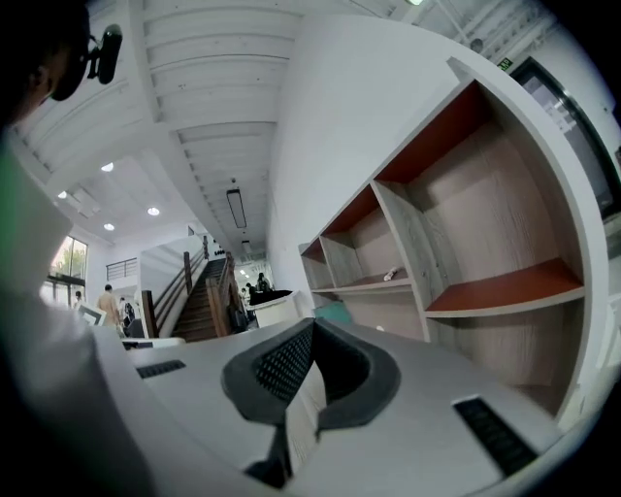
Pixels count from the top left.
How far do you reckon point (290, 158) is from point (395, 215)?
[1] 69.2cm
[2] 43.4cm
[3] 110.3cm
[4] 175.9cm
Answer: [3] 110.3cm
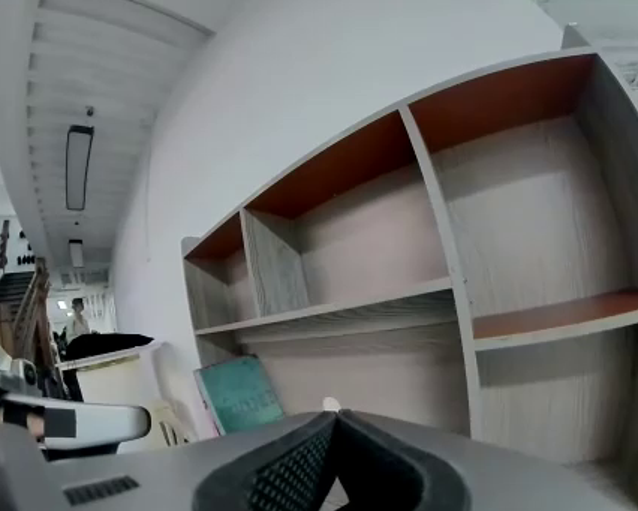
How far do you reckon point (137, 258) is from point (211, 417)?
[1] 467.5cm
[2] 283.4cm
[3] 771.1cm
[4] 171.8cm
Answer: [4] 171.8cm
